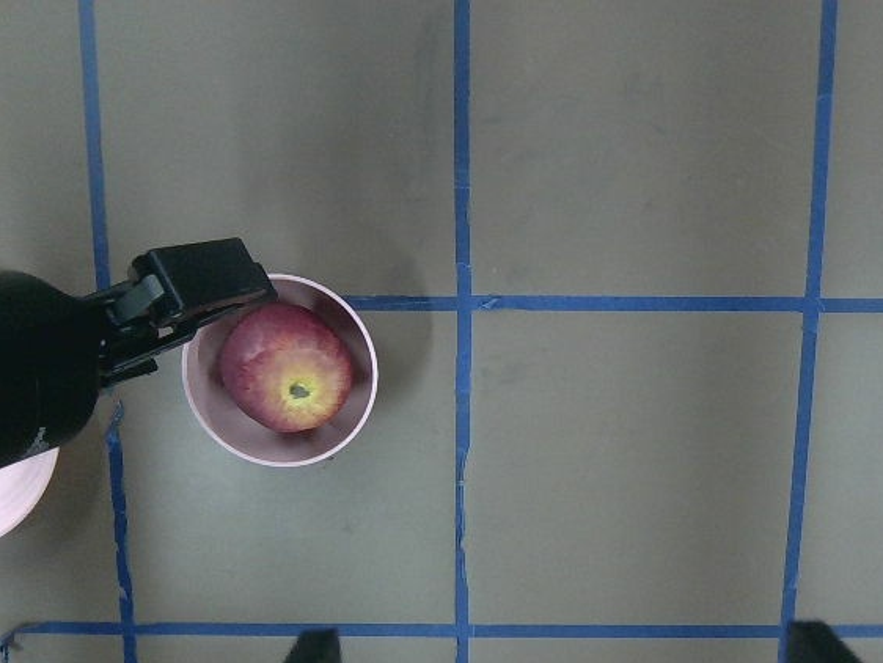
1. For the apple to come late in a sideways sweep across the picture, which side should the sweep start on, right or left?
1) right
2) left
1)
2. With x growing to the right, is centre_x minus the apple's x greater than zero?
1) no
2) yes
2)
